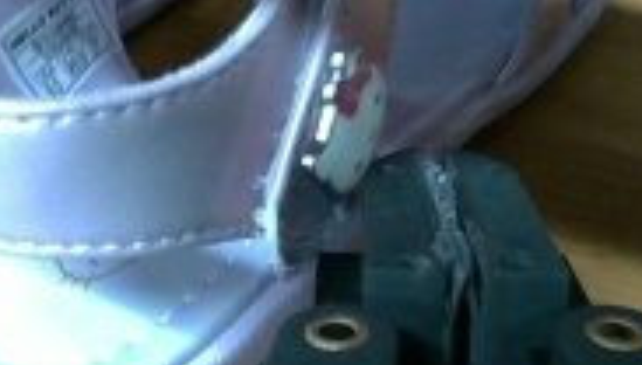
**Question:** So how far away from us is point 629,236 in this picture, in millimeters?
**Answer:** The depth is 126 millimeters.

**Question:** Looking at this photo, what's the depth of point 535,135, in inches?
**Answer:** 5.8 inches or so.

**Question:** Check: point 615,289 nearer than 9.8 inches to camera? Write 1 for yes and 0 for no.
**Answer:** 1

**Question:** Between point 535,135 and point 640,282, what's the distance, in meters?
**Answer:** roughly 0.038 meters

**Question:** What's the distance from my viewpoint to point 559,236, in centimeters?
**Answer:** 12.8 centimeters, roughly.

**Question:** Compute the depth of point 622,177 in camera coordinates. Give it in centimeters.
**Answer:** 13.6 centimeters or so.

